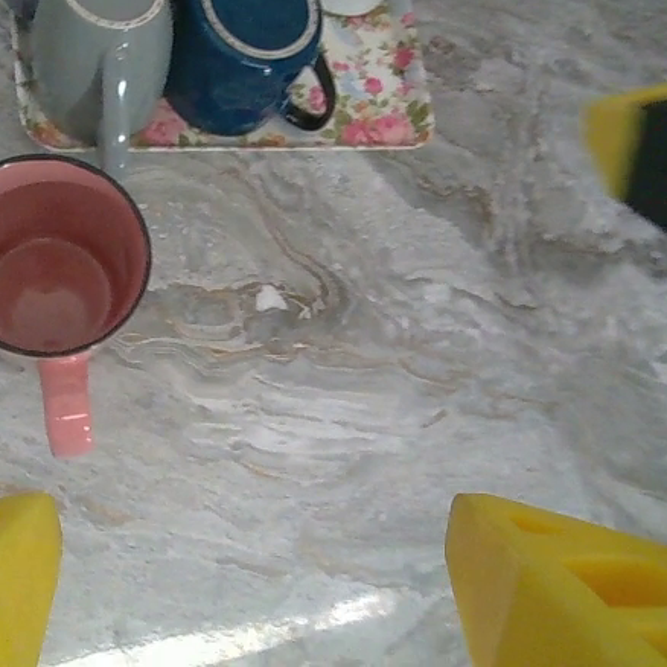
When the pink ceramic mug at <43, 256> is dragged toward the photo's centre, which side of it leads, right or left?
right

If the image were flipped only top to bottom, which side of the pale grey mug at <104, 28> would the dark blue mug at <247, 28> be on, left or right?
right

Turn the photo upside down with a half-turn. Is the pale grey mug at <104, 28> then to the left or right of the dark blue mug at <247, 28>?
right

